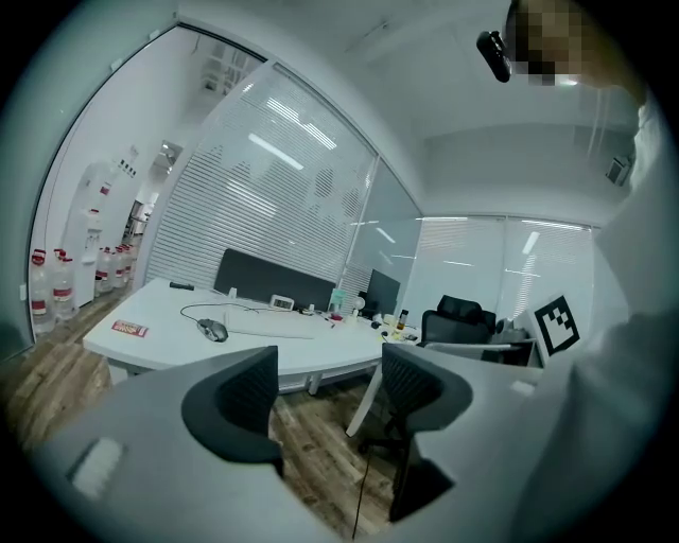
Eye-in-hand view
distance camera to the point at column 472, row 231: 172 centimetres.
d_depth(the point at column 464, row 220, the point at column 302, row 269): 73 centimetres.
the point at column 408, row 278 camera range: 217 centimetres.
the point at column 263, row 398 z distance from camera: 7 centimetres.
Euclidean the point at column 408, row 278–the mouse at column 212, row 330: 227 centimetres.
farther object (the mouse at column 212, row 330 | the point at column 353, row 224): The point at column 353, row 224.
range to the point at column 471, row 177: 177 centimetres.
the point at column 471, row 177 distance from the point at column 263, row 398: 301 centimetres.
